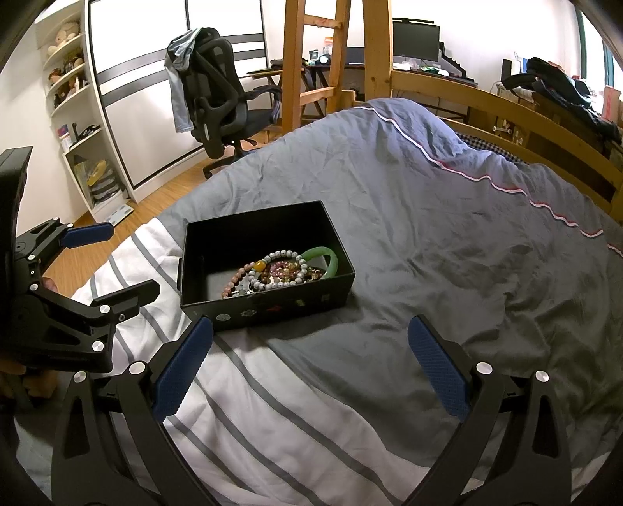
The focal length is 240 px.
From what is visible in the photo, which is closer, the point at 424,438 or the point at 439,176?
the point at 424,438

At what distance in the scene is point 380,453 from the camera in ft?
0.466

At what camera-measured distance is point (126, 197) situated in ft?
5.241

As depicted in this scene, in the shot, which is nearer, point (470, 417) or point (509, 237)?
point (470, 417)

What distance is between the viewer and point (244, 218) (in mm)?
286

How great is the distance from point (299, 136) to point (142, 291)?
16.35 inches

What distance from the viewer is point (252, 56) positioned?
183.4 centimetres

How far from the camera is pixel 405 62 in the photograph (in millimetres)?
1274

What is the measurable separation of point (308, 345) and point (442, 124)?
1.974ft

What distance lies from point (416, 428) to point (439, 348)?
15.9 centimetres

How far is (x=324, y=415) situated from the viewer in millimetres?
182

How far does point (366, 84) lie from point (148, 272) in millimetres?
874

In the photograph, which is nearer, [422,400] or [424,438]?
[424,438]

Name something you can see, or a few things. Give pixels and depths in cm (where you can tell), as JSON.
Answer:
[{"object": "open black box", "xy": [218, 241], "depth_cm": 29.9}, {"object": "green bangle", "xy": [333, 260]}]

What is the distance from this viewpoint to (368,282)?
0.291 meters

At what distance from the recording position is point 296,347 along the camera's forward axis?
0.764 feet

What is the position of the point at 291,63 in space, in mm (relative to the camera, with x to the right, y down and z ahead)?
(-57, -516, 509)

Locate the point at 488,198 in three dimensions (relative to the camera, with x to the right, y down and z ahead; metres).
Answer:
(0.335, -0.103, 0.361)
